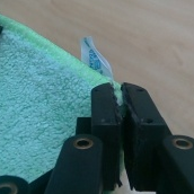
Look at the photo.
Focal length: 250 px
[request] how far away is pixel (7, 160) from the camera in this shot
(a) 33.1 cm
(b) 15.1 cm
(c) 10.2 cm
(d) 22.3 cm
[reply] (c) 10.2 cm
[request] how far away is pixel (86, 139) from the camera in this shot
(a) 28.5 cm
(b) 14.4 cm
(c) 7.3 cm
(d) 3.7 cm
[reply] (c) 7.3 cm
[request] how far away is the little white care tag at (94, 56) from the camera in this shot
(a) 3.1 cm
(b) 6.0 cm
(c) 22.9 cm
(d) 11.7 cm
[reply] (d) 11.7 cm
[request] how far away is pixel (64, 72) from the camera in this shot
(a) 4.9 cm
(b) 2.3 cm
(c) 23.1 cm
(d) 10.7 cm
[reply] (d) 10.7 cm
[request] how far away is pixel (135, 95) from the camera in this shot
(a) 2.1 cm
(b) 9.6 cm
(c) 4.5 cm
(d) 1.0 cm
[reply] (b) 9.6 cm
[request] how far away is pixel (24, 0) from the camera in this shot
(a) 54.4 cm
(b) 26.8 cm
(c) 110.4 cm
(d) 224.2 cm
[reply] (b) 26.8 cm
